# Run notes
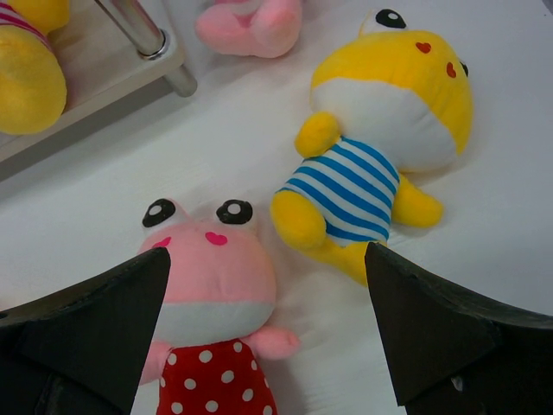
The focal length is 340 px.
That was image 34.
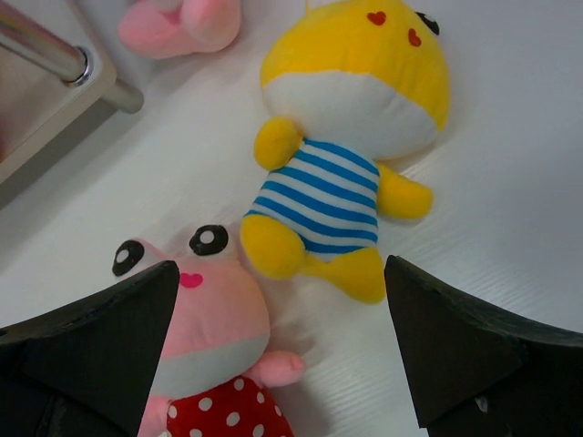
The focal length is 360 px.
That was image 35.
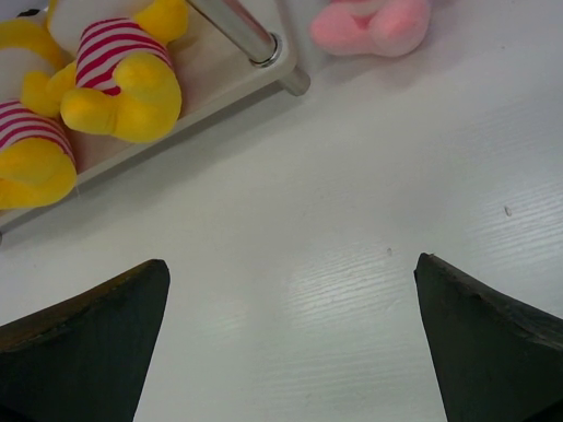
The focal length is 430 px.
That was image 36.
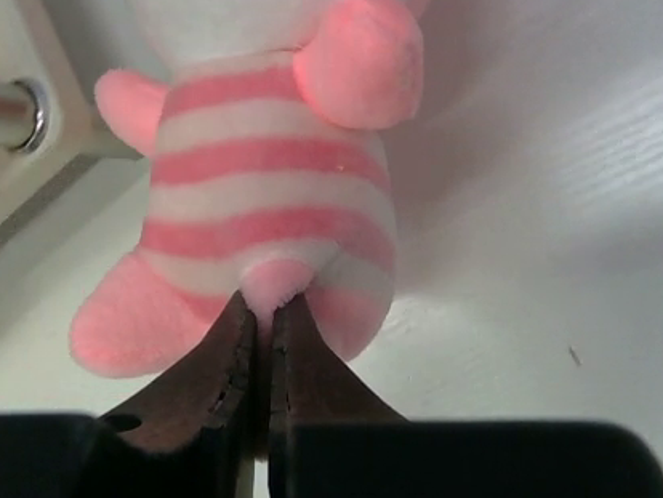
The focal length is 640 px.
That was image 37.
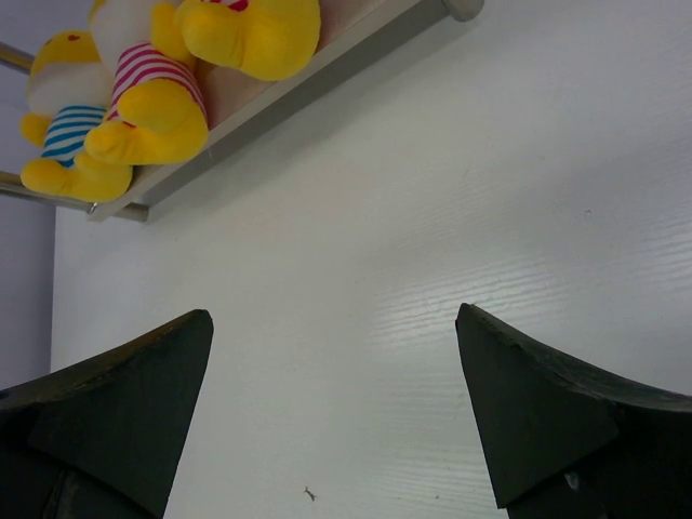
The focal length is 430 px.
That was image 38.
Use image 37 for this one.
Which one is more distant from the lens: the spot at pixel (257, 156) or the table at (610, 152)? the table at (610, 152)
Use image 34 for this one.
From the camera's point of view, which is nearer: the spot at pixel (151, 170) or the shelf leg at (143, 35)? the shelf leg at (143, 35)
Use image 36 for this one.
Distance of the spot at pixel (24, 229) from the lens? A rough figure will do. 22 inches
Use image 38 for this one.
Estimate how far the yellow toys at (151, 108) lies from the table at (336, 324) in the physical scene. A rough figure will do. 8 inches
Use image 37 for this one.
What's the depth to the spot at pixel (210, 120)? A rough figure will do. 6 inches
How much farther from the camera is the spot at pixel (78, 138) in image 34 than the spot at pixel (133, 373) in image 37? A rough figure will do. 8 inches
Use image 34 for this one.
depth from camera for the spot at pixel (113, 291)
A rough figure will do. 4 inches
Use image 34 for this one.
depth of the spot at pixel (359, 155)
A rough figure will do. 9 inches
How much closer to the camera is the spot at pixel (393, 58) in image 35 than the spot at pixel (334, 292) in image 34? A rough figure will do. 3 inches
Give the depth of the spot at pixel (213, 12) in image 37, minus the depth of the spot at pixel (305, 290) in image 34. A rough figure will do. -5 inches
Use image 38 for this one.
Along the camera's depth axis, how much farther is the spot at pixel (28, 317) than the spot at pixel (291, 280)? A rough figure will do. 13 inches
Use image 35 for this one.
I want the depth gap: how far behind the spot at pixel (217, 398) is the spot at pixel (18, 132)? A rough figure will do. 2 inches
